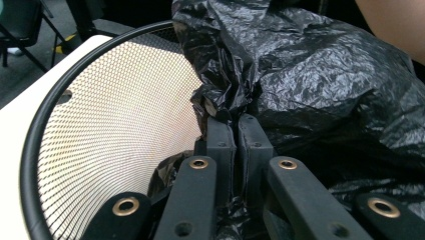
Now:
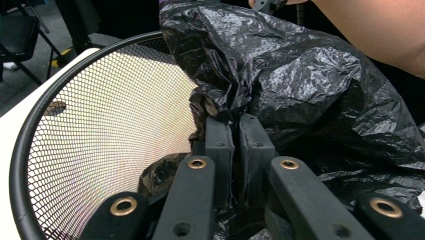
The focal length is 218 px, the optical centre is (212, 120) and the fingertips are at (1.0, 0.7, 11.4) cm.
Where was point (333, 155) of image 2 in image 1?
[357, 162]
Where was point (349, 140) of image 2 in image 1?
[374, 151]
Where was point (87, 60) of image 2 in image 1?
[98, 51]
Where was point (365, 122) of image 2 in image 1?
[393, 133]
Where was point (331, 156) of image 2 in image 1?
[355, 163]
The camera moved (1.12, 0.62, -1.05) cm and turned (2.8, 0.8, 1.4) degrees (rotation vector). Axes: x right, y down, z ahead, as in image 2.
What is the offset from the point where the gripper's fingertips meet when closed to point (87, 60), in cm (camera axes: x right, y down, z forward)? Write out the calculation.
Match in image 1: (98, 51)
Lens distortion: small
Without the rotation = (98, 51) rotated by (-2.8, -0.8, -1.4) degrees = (94, 65)
Shift in x = 94 - 87 = 7 px, too small to triangulate
Estimated depth ≈ 18.0 cm
Right of the camera = (x - centre x) × depth / focal length = (87 - 212) × 18.0 / 218 = -10.3 cm
Down from the camera = (y - centre y) × depth / focal length = (60 - 120) × 18.0 / 218 = -5.0 cm
From the fingertips = (right, down, depth) - fingertips = (-10.3, -5.0, 18.0) - (1.0, 0.7, 11.4) = (-11.3, -5.7, 6.6) cm
Between the fingers? no
